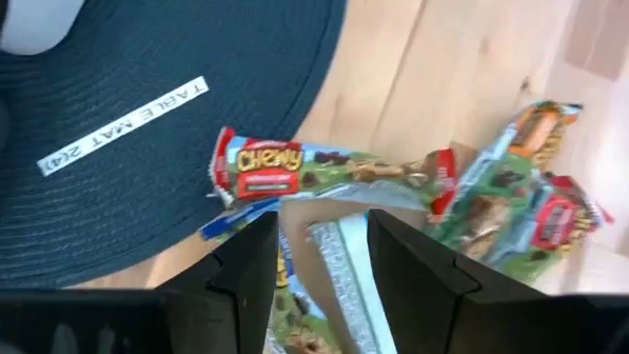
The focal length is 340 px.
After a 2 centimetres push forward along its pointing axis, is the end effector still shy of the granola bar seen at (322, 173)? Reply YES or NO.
YES.

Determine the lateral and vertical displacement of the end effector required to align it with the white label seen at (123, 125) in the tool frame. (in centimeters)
left by 10.3, up by 1.4

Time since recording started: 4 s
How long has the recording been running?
4 seconds

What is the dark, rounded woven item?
It is a table mat.

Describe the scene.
A dark round table mat with a printed white label lies on a light wooden surface. Several colourful wrapped snack bars are scattered beside it. Black gripper fingers reach in from the bottom of the view.

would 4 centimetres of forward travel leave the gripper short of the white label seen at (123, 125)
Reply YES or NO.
YES.

